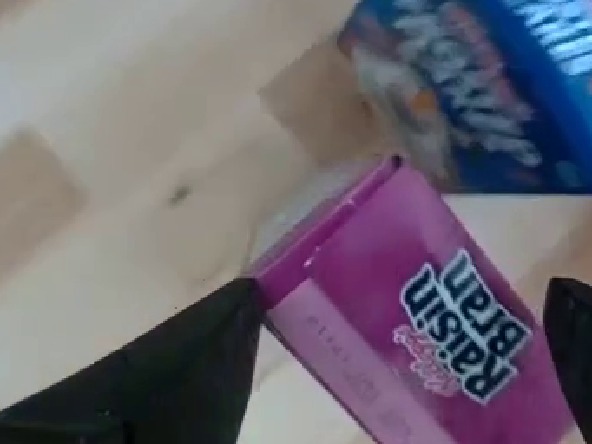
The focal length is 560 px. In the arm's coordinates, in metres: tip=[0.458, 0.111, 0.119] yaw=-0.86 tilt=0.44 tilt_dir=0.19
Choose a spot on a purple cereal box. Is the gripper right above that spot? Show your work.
Purple cereal box: at (417, 332)
Going straight down, the gripper lands at: (404, 302)
Error right in the image: about 0.002 m
Error up in the image: about -0.006 m
Image right, in the arm's axes = (cos(yaw), sin(yaw)) = (cos(-0.86), sin(-0.86)) = (0.652, -0.758)
Image up, in the arm's axes = (-sin(yaw), cos(yaw)) = (0.758, 0.652)
Move = error right * image right + error up * image up = 0.002 * (0.652, -0.758) + (-0.006) * (0.758, 0.652) = (-0.003, -0.005) m
Target = tip + move = (0.458, 0.111) + (-0.003, -0.005) = (0.455, 0.106) m
Distance to move = sqrt((-0.003)^2 + (-0.005)^2) = 0.006 m
Lined up (within 0.02 m)? 0.006 < 0.02, so yes
